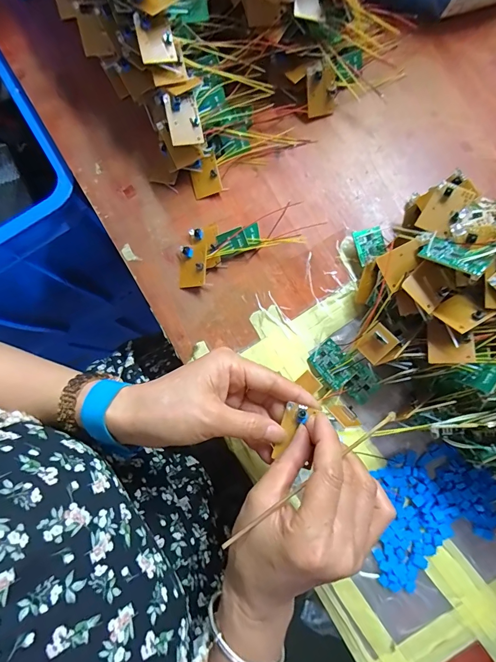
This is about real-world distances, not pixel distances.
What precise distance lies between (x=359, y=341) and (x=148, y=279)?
21.8 centimetres

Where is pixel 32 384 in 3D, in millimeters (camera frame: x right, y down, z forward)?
(-163, 41, 278)

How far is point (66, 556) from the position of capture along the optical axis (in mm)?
200

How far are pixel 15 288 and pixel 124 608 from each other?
0.468 metres

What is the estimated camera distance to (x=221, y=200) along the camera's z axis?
15.49 inches

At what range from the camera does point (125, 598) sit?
8.24 inches

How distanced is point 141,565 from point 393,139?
0.454 metres

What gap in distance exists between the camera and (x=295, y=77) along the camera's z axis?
380mm

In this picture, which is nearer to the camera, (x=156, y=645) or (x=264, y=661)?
(x=156, y=645)

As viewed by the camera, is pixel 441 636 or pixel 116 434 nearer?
pixel 116 434

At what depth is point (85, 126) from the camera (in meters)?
0.427

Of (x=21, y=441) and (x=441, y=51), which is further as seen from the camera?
(x=441, y=51)

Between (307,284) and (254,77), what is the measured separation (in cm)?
22.6

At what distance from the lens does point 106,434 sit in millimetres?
261

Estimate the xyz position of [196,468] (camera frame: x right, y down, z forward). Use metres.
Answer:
(-0.055, 0.147, 0.391)

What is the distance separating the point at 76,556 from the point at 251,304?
24.6cm

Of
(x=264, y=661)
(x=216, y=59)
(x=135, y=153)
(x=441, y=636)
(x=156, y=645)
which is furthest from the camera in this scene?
(x=135, y=153)

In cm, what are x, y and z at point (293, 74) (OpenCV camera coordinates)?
(4.7, -26.6, 38.1)

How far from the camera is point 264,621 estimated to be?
0.788ft

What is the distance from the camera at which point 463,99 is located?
40.8 cm

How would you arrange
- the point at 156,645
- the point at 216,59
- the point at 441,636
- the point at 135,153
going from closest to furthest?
1. the point at 156,645
2. the point at 441,636
3. the point at 216,59
4. the point at 135,153

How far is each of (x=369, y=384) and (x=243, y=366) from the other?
134mm

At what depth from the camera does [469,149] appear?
396 millimetres
